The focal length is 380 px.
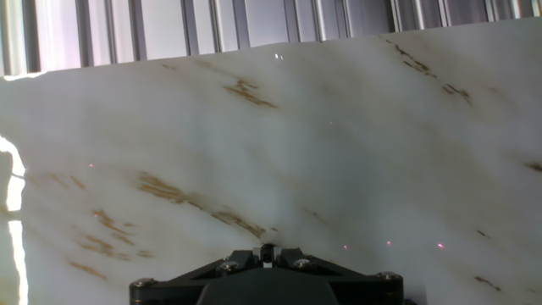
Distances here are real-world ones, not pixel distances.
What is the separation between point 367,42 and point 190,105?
14.6 centimetres

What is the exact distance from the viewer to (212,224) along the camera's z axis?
0.927 ft

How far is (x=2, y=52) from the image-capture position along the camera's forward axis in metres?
0.288

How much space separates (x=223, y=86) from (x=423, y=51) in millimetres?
159

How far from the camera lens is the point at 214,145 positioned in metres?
0.287

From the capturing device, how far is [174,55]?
0.968ft

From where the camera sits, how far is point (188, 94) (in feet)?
0.948

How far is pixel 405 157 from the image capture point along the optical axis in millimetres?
293

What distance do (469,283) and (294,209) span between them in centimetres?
14.2

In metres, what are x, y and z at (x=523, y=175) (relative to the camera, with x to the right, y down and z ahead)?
(0.193, 0.021, 0.296)

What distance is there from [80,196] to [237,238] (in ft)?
0.388

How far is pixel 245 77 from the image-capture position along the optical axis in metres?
0.292

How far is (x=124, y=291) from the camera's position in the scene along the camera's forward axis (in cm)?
27.6

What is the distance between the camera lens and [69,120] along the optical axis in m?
0.284

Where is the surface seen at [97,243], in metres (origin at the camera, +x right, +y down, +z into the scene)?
(-0.127, 0.068, 0.278)

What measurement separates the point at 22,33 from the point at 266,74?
18.7 cm

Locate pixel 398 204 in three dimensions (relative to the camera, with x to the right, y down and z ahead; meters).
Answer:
(0.094, 0.042, 0.289)

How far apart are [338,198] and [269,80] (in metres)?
0.104
